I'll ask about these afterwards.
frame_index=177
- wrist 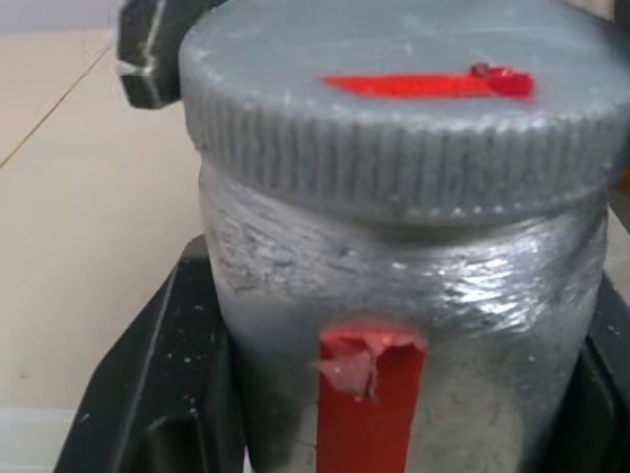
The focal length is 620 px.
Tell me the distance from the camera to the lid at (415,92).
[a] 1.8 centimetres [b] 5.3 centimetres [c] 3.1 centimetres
b
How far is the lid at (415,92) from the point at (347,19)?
1.6 centimetres
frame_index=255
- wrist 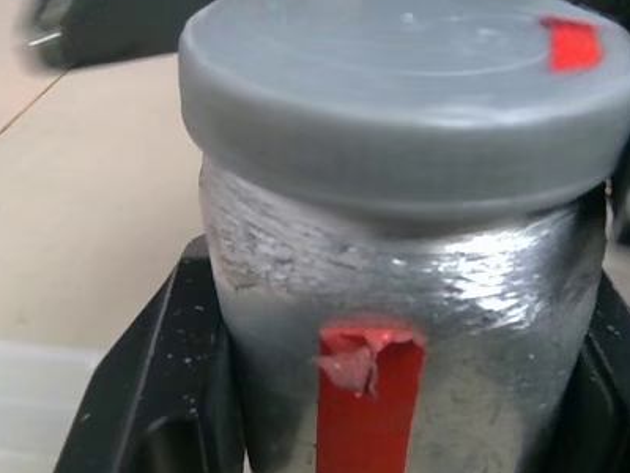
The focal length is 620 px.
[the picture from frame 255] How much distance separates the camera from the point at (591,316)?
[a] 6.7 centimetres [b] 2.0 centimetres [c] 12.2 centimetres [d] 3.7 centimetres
a
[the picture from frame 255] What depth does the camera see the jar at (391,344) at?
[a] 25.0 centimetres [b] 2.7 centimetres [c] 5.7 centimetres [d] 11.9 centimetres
c
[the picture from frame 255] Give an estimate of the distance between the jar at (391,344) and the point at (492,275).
1.1 centimetres
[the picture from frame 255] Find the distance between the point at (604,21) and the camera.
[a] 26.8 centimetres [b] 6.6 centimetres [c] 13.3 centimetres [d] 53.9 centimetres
b
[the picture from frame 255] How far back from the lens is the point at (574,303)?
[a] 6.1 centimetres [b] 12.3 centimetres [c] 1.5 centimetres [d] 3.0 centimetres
a
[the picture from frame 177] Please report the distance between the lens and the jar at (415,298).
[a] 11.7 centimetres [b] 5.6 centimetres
b
